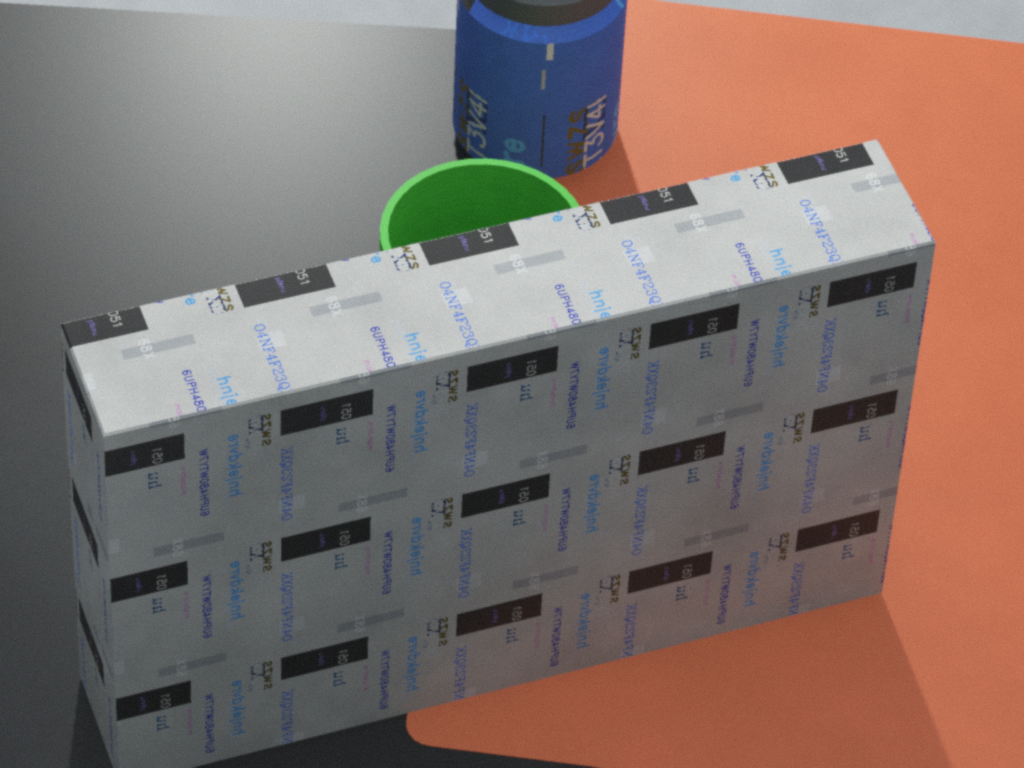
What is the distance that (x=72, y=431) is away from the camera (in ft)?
5.118

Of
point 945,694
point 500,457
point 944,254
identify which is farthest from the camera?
point 944,254

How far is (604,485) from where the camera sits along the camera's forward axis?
1609mm

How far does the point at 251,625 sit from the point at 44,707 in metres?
0.110

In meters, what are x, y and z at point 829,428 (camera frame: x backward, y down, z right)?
(-1.630, 0.016, 0.115)

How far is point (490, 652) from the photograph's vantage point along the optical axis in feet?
5.443

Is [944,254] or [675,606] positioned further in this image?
[944,254]

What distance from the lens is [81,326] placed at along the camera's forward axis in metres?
1.531

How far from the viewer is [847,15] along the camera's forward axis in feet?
9.238

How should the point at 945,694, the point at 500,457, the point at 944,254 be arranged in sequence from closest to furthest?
the point at 500,457, the point at 945,694, the point at 944,254

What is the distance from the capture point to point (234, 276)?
181.7 centimetres

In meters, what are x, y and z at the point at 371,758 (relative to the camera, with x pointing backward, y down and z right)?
(-1.656, 0.138, -0.052)

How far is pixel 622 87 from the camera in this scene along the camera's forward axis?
6.227ft

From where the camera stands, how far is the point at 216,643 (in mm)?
1600

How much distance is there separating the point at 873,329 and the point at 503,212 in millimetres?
196

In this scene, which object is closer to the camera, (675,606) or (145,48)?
(675,606)

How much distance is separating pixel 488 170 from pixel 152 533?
0.248 metres

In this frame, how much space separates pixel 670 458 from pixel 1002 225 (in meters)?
0.296

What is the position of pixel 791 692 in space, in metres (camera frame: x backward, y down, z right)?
(-1.683, 0.116, 0.105)

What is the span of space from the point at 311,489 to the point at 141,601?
0.239ft

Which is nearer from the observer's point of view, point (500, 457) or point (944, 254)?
point (500, 457)

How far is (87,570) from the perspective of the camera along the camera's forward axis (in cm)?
159.9

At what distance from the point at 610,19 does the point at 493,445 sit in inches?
11.43
